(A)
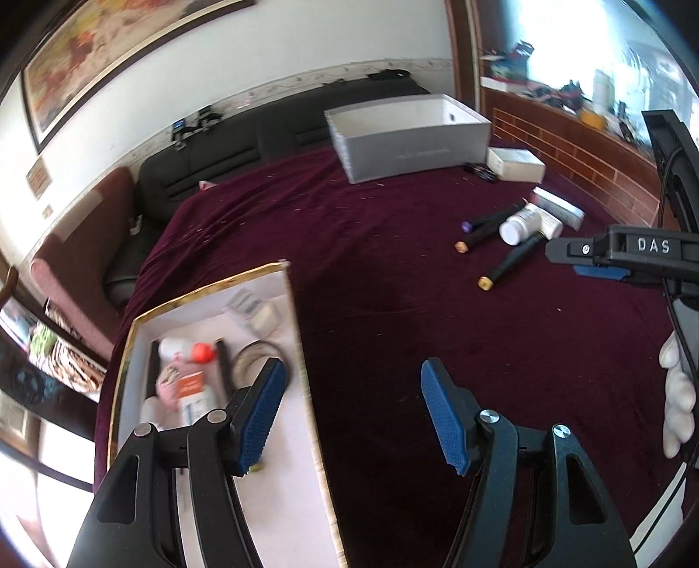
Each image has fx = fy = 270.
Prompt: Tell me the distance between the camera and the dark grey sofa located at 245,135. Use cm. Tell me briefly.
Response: Depth: 115.4 cm.

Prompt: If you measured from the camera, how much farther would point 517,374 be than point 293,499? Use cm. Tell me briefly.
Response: Estimated 3.6 cm.

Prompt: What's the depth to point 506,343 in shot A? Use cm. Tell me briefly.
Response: Its depth is about 21.9 cm.

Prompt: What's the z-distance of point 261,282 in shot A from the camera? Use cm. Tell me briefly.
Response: It's roughly 28.7 cm from the lens.

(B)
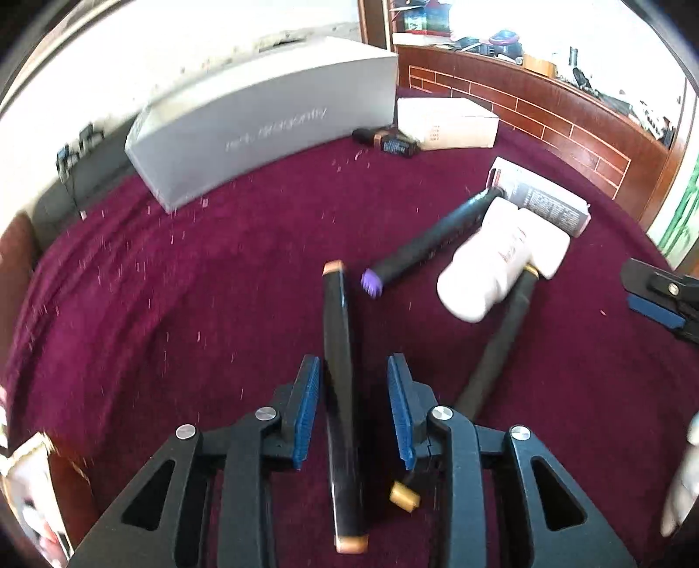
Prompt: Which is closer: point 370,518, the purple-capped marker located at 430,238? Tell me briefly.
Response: Point 370,518, it seems.

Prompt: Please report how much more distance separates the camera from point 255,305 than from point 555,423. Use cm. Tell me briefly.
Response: 5.9 cm behind.

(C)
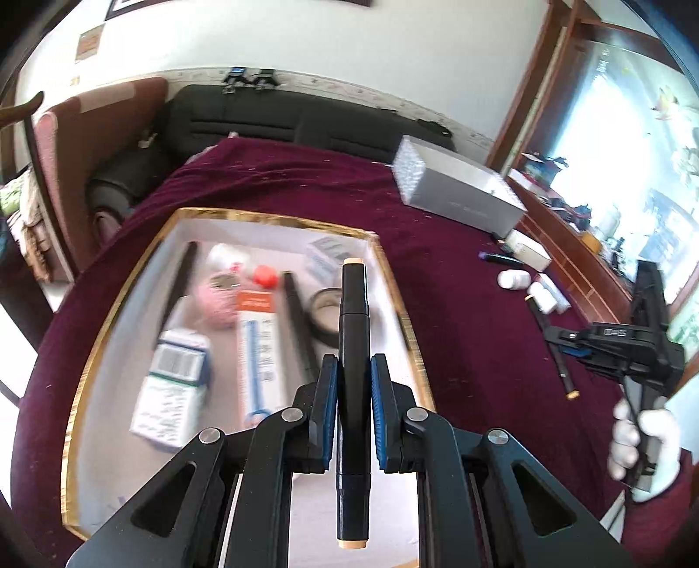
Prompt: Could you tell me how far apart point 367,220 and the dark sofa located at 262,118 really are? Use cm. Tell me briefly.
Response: 119.7 cm

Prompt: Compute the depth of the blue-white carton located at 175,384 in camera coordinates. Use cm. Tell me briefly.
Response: 12.7 cm or so.

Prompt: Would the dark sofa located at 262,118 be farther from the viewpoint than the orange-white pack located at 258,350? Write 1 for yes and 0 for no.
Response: 1

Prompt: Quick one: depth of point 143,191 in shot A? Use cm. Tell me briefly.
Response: Point 143,191 in shot A sits about 113.9 cm away.

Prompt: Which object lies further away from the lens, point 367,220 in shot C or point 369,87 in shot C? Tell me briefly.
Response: Point 369,87 in shot C sits farther back.

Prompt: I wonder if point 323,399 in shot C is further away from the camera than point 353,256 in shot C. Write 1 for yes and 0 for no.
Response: 0

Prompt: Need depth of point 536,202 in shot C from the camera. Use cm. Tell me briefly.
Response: About 107.1 cm from the camera.

